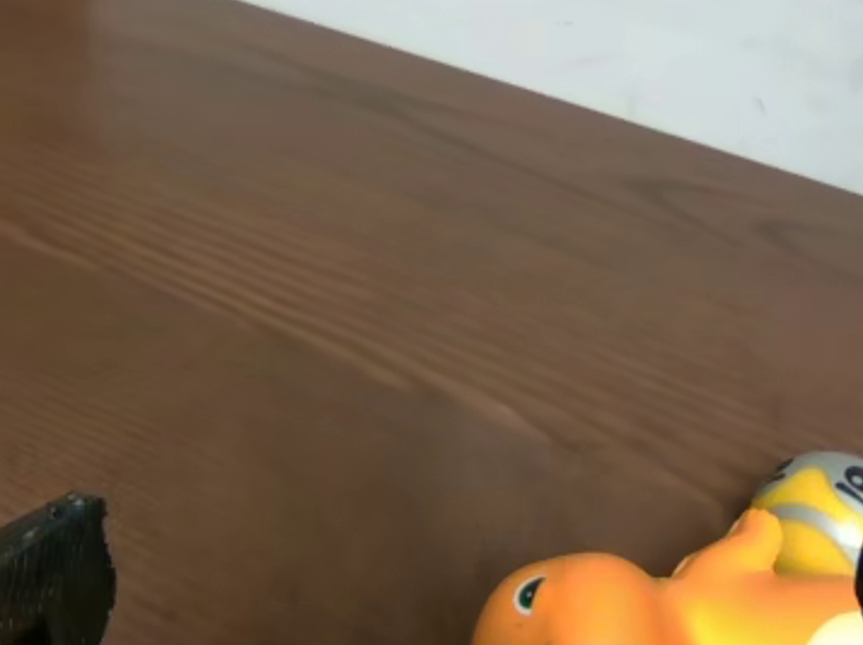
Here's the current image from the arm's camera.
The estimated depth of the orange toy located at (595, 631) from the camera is 196 millimeters.
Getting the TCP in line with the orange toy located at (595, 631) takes 31 millimeters right and 97 millimeters down.
